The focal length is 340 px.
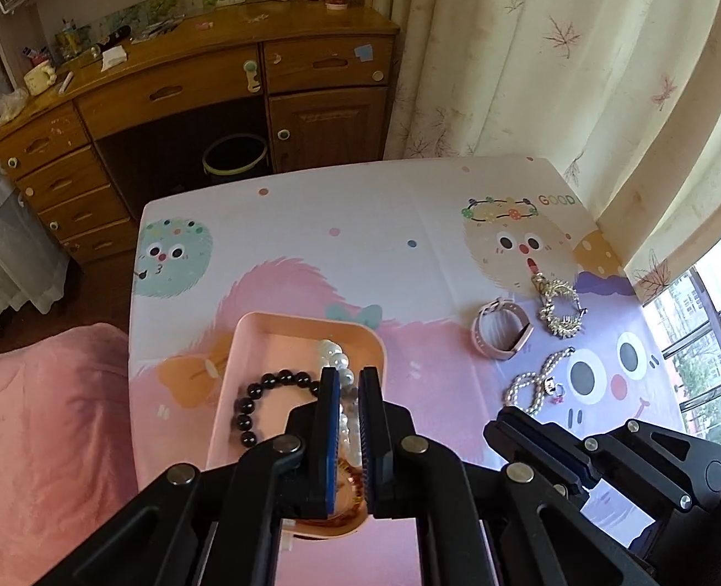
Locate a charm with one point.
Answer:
(537, 382)

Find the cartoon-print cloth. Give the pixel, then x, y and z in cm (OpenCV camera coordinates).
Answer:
[344, 228], at (-1.8, -7.6, 39.4)

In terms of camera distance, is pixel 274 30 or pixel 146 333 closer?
pixel 146 333

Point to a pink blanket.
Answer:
(14, 443)

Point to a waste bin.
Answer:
[237, 156]

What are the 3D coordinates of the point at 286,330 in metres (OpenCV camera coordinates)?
(-0.069, 0.035, 0.310)

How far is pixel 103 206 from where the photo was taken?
817mm

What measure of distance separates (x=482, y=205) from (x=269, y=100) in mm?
633

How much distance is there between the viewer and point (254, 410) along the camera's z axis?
0.28 meters

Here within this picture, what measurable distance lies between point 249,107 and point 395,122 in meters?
0.42

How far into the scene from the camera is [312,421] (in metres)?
0.09

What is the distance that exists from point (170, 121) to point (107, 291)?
64.4cm

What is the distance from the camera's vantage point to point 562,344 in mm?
342

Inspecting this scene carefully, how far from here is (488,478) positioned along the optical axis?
71 millimetres

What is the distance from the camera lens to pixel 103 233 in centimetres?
90.0

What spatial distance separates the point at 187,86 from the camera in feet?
2.07

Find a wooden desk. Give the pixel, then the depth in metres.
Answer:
(190, 85), 0.632 metres

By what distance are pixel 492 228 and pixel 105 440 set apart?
658mm

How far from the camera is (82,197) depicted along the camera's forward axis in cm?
75.0

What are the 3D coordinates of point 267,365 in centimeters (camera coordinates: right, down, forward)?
(-8.7, 6.8, 30.5)

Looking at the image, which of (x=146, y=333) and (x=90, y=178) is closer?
(x=146, y=333)
